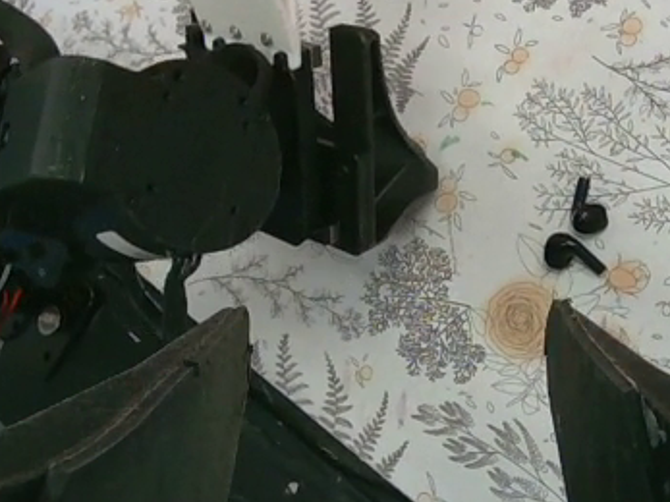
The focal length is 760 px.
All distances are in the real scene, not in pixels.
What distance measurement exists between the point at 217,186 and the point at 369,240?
0.131 meters

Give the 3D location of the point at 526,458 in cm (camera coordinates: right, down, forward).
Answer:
(9.3, 10.1, 36.4)

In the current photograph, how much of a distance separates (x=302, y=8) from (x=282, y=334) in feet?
0.688

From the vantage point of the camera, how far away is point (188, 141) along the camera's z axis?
0.722 ft

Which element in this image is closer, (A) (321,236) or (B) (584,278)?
(A) (321,236)

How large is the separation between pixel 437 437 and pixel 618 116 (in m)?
0.189

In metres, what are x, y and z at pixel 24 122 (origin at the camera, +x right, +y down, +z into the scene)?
(-0.085, -0.036, 0.216)

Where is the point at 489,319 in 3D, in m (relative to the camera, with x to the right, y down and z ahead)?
(0.080, 0.035, 0.387)

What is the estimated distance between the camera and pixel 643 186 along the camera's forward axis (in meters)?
0.362

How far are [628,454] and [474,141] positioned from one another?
33.2 centimetres

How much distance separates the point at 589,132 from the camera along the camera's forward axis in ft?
1.251

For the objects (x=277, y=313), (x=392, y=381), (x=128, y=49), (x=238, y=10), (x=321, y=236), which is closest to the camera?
(x=238, y=10)

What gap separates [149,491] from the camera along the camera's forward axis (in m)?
0.095

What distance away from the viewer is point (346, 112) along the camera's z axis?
12.78 inches

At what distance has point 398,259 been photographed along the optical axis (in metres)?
0.419

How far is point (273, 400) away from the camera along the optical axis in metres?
0.440

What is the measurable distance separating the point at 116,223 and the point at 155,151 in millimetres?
24

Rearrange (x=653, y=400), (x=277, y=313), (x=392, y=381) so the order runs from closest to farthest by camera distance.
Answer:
(x=653, y=400) → (x=392, y=381) → (x=277, y=313)

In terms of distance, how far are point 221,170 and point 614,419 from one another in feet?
0.507

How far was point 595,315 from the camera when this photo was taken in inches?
14.23

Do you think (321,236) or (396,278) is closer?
(321,236)

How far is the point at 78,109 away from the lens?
20.3 centimetres

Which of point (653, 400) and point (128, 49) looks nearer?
point (653, 400)
